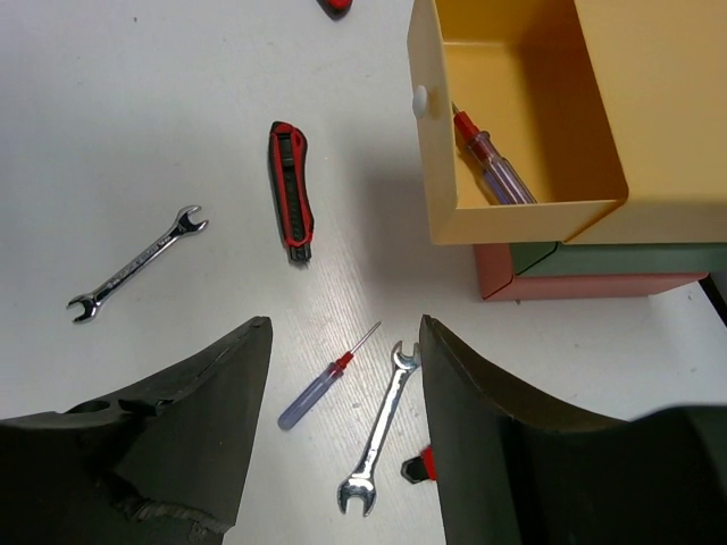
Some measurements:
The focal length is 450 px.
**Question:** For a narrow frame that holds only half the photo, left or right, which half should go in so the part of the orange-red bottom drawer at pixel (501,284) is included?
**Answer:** right

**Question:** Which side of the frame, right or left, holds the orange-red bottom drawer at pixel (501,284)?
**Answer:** right

